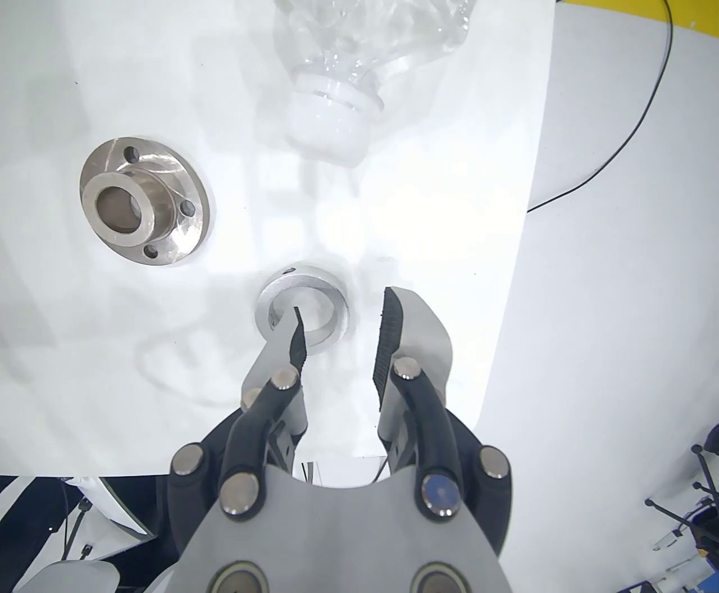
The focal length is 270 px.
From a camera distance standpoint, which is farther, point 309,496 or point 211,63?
point 211,63

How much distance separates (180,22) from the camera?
0.10 meters

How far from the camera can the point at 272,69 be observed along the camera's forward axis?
0.360 feet

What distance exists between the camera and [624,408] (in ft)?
3.60

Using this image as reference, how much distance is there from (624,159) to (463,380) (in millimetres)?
927

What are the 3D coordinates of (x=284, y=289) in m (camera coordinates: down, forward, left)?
(-0.006, 0.144, 0.035)

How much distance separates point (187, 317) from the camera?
0.529 ft

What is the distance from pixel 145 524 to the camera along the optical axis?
2.100 feet

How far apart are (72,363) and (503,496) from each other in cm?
23.7

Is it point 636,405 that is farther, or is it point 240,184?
point 636,405

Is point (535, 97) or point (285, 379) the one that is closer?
point (285, 379)

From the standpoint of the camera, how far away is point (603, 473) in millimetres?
1270

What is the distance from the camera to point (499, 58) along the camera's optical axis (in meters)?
0.11

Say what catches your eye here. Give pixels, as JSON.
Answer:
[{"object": "single silver ring", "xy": [322, 279]}]

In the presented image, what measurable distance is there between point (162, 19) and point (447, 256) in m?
0.17

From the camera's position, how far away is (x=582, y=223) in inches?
29.08

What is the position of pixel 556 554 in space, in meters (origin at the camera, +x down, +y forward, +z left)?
(1.430, 1.474, -1.192)

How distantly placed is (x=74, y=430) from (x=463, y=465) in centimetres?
26.7
